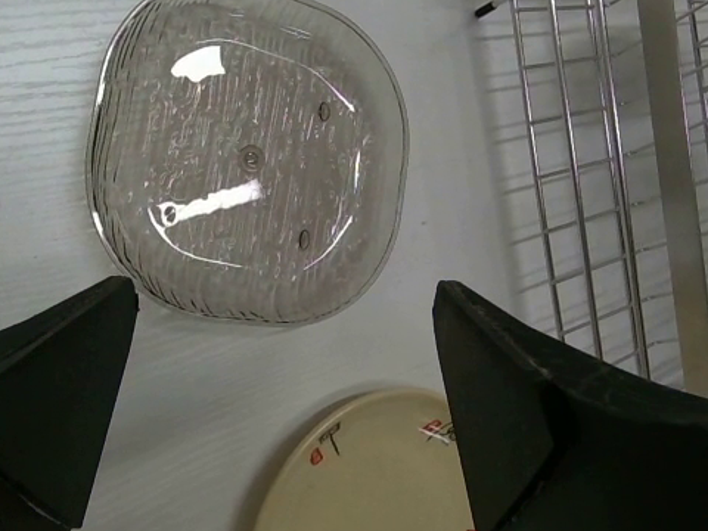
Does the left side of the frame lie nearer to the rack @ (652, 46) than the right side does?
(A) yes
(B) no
B

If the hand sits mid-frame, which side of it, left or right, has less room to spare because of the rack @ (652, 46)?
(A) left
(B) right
B

